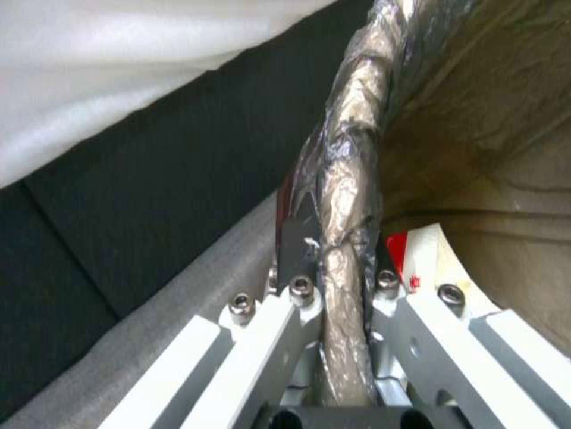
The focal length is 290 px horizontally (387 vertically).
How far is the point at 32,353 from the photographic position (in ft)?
0.695

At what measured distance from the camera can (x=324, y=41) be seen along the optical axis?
28.7 centimetres

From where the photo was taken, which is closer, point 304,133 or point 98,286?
point 98,286

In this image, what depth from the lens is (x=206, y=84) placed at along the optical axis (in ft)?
0.741

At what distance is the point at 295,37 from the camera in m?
0.263

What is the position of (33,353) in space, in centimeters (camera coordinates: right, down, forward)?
(-18.6, 7.6, 21.2)

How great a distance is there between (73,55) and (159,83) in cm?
5.7

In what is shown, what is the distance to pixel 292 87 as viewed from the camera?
28.1cm

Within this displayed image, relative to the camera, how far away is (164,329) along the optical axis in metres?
0.250

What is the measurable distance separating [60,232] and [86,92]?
0.277 feet

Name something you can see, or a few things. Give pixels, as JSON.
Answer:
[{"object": "red-and-white wrapper", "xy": [417, 257]}]

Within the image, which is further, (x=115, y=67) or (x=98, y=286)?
(x=98, y=286)

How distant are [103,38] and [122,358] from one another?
0.187 m

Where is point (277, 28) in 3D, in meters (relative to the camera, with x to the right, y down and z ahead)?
(-0.005, -0.114, 0.234)

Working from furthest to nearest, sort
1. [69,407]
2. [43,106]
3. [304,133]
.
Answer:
[304,133] > [69,407] > [43,106]

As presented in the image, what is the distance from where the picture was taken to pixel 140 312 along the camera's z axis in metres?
0.254

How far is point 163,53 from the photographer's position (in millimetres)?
178

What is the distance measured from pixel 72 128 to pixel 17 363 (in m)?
0.145
